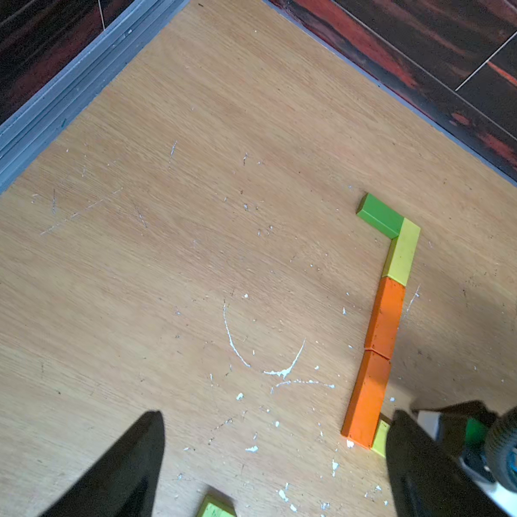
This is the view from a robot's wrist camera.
What width must the gripper clear to close on the orange block seen at x=375, y=370?
1) 11 cm
2) 19 cm
3) 6 cm
4) 3 cm
Answer: 4
Is it the light green block seen at x=375, y=212 or the orange block seen at x=375, y=370 that's farther from the camera?
1) the orange block
2) the light green block
Answer: 2
From the yellow block seen at x=403, y=244, how far is the orange block seen at x=375, y=370?
1) 7 cm
2) 16 cm
3) 35 cm
4) 3 cm
Answer: 2
Where along the depth axis is the yellow block seen at x=403, y=244, counting from the camera?
1) 20 cm
2) 39 cm
3) 74 cm
Answer: 2
